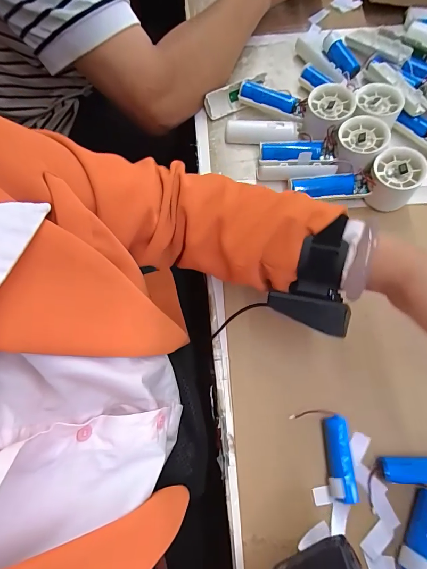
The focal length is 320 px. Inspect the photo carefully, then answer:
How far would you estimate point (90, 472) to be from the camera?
0.781 ft

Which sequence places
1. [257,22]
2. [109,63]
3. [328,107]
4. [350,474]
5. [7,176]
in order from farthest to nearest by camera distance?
[257,22] → [328,107] → [109,63] → [350,474] → [7,176]

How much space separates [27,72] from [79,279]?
50.1 centimetres

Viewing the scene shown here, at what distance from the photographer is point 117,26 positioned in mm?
366

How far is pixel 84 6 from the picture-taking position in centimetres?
33.4

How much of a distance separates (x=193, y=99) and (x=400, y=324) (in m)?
0.388

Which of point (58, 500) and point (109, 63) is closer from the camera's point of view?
point (58, 500)

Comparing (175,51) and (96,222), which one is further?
(175,51)

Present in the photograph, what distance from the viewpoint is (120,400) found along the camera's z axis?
26.4cm

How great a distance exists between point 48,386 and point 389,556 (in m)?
0.338

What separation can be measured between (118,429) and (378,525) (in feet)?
0.850

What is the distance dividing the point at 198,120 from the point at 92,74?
14.7cm

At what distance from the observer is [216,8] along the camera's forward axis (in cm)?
42.0

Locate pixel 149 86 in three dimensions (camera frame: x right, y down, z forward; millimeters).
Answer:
(-77, -240, 394)

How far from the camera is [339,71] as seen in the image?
45.0 cm

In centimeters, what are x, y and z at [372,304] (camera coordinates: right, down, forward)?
(17.8, 2.3, 36.3)

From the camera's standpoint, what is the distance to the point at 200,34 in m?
0.416

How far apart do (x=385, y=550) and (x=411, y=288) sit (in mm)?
254

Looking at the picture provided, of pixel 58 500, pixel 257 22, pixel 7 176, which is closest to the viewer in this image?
pixel 7 176

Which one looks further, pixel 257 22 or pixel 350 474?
pixel 257 22

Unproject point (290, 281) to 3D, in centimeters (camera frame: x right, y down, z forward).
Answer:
(6.9, -0.3, 29.1)

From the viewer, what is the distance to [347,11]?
0.520 metres

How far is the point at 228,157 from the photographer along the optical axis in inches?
17.34
